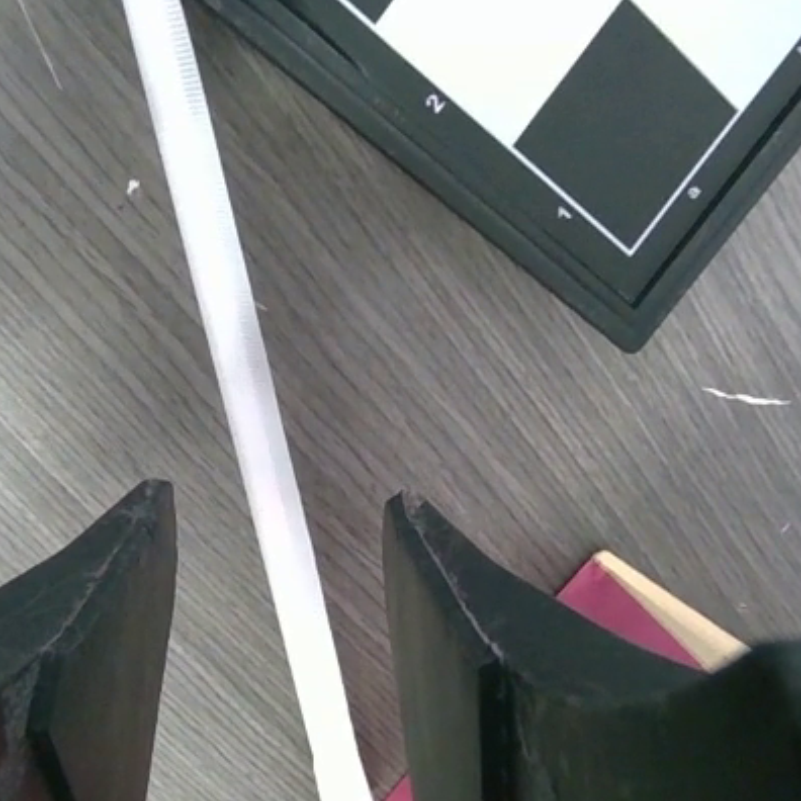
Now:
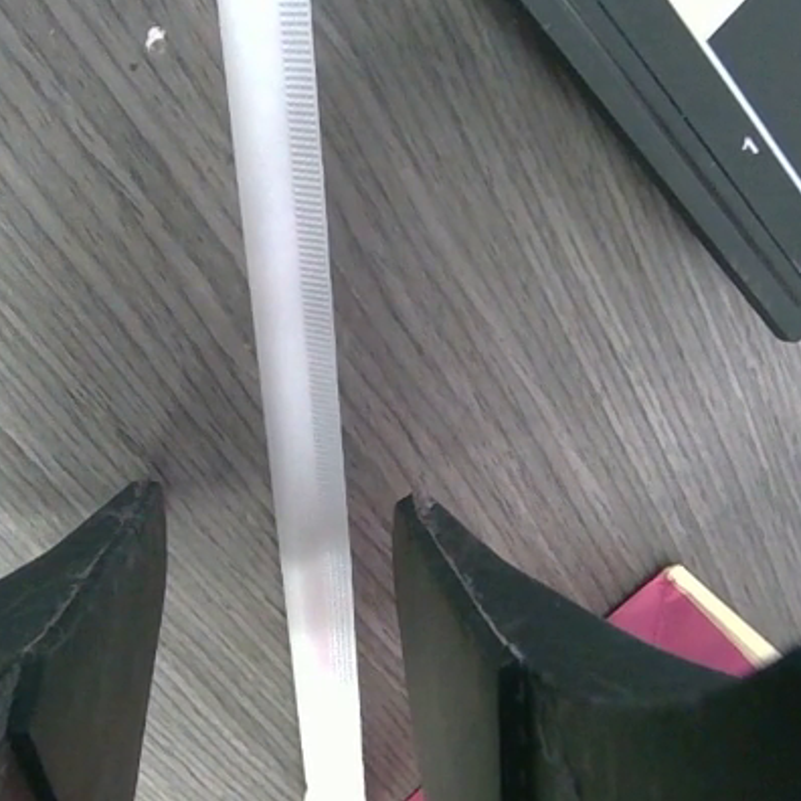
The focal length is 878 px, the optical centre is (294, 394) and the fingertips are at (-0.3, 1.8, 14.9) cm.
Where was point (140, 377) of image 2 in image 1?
[146, 426]
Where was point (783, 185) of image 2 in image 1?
[597, 238]
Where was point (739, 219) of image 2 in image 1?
[566, 266]
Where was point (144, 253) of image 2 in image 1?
[140, 335]
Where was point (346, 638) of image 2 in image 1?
[321, 624]
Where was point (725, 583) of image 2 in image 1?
[652, 565]
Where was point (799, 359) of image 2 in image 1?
[672, 370]
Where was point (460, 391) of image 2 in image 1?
[393, 418]
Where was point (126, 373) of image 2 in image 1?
[135, 424]
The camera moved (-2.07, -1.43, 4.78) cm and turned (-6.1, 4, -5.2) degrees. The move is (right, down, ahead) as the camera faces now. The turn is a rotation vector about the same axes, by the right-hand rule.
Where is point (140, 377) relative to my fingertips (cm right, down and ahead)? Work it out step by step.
Match in image 1: (146, 426)
Lens distortion: small
Corrected for the turn = (146, 426) rotated by (6.1, -4, 5.2) degrees = (84, 316)
Parallax in y = 316 - 377 = -61 px
Pixels from centre = 316 - 394 = -78 px
Depth = (focal length · move down - pixels from centre · move ahead) / parallax = (878 · (-1.43) - (-78) · 4.78) / (-61) = (-1255.54 - (-372.84)) / (-61) = -882.7 / (-61) = 14.5 cm
Right of the camera = (x - centre x) · depth / focal length = (140 - 294) · 14.5 / 878 = -2.5 cm
Down from the camera = (y - centre y) · depth / focal length = (377 - 394) · 14.5 / 878 = -0.3 cm
From the fingertips = (right, down, depth) - fingertips = (-2.5, -0.3, 14.5) - (-0.3, 1.8, 14.9) = (-2.2, -2.1, -0.4) cm
Between the fingers? maybe
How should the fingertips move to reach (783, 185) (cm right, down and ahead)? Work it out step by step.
Match in image 1: (597, 238)
Lens distortion: small
Corrected for the turn = (597, 238) rotated by (6.1, -4, 5.2) degrees = (553, 170)
Parallax in x = 553 - 783 = -230 px
Pixels from centre = 553 - 294 = 259 px
Depth = (focal length · move right - pixels from centre · move ahead) / parallax = (878 · (-2.07) - 259 · 4.78) / (-230) = (-1817.46 - 1238.02) / (-230) = -3055.48 / (-230) = 13.3 cm
Right of the camera = (x - centre x) · depth / focal length = (783 - 294) · 13.3 / 878 = 7.4 cm
Down from the camera = (y - centre y) · depth / focal length = (185 - 394) · 13.3 / 878 = -3.2 cm
From the fingertips = (right, down, depth) - fingertips = (7.4, -3.2, 13.3) - (-0.3, 1.8, 14.9) = (7.7, -5.0, -1.6) cm
Between the fingers? no
